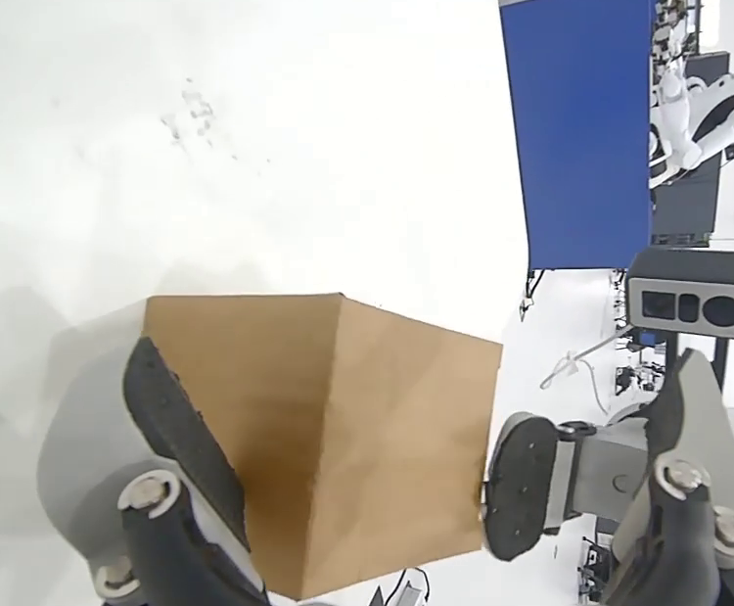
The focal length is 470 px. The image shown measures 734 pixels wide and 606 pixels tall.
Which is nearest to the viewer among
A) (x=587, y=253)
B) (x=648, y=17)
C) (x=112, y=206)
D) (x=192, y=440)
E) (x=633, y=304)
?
(x=192, y=440)

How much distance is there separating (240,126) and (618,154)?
964mm

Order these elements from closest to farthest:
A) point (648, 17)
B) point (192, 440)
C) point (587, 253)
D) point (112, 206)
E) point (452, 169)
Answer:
point (192, 440) → point (112, 206) → point (452, 169) → point (648, 17) → point (587, 253)

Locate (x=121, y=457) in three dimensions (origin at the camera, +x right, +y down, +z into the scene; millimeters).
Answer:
(-40, 25, 81)

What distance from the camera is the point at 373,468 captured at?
0.435ft

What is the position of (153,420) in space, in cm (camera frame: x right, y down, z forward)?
(-3.7, 2.0, 8.6)

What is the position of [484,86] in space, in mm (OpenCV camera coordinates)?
(109, -201, 436)

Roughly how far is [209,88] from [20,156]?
75 millimetres

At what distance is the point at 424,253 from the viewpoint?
1.129 ft

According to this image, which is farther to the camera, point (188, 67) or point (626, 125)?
point (626, 125)

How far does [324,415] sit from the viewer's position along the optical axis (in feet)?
0.39

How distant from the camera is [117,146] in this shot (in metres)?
0.17

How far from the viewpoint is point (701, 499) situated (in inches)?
2.78

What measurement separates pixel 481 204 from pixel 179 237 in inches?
12.32

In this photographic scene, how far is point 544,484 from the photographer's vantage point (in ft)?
0.65

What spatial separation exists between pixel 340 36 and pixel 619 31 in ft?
2.76

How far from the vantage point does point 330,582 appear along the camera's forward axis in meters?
0.12

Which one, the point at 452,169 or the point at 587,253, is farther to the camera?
the point at 587,253

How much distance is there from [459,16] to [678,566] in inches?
16.75

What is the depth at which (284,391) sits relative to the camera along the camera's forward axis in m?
0.13

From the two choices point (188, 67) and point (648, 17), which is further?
point (648, 17)

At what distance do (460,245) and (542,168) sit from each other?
2.503 feet

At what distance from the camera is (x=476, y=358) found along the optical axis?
169 millimetres
